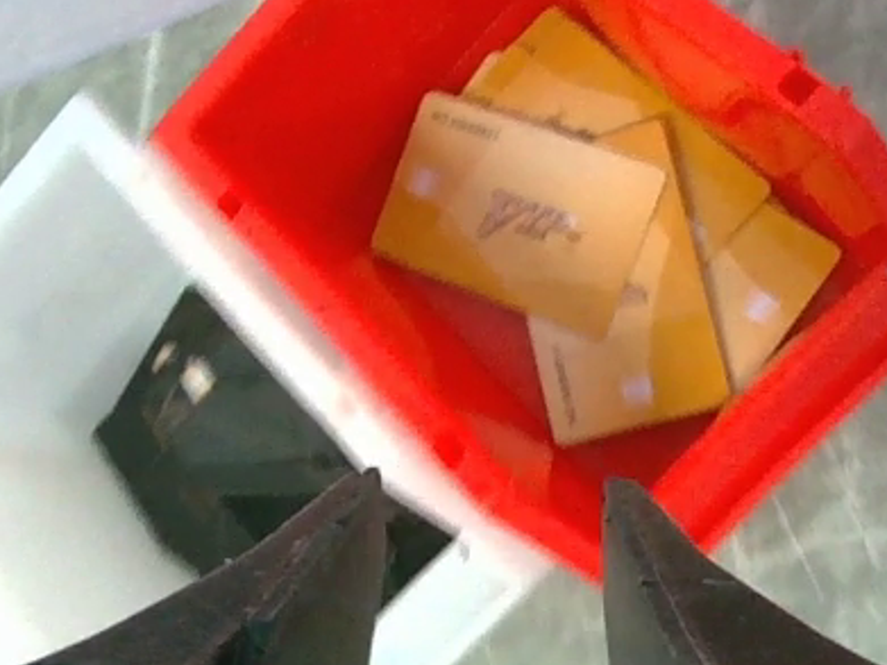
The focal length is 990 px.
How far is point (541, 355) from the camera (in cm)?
29.6
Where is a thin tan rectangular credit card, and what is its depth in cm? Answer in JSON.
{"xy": [518, 212], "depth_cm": 30.3}
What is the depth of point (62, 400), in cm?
34.6
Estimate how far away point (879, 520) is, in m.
0.273
